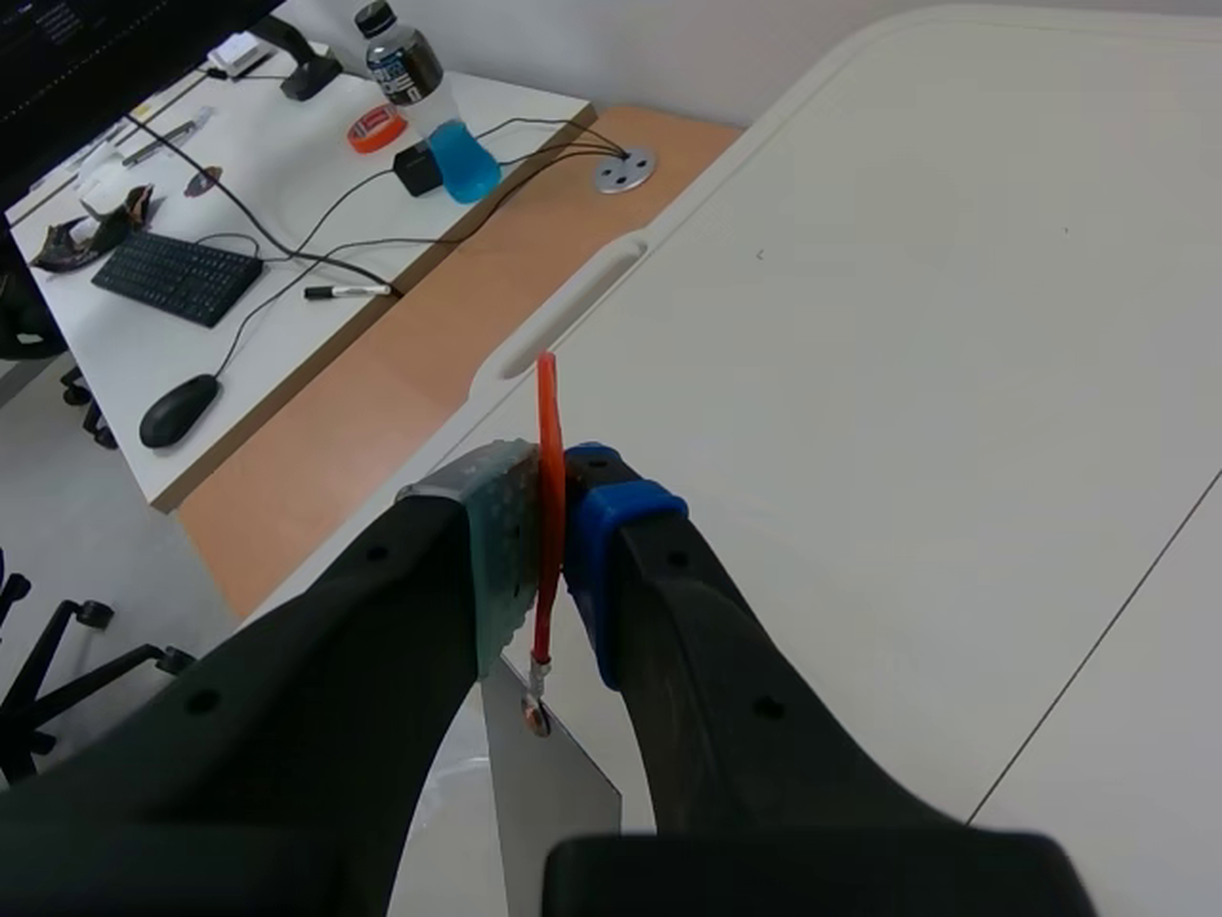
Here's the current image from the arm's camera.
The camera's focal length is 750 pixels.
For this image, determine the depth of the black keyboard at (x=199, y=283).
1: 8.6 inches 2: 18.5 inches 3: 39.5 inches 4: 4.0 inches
3: 39.5 inches
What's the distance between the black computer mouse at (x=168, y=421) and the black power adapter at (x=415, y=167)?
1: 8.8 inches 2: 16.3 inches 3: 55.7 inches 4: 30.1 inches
2: 16.3 inches
